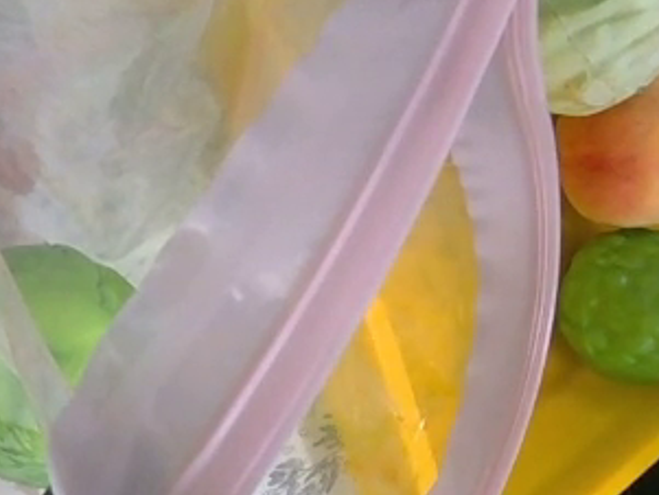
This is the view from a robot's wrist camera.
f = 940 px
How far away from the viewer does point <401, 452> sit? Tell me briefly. I'd estimate 368 millimetres.
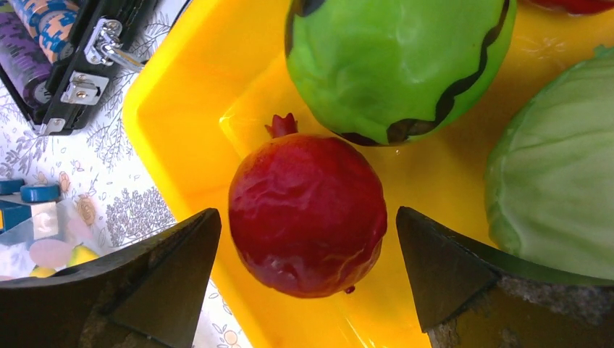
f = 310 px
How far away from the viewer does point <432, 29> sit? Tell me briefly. I'd estimate 87 millimetres.
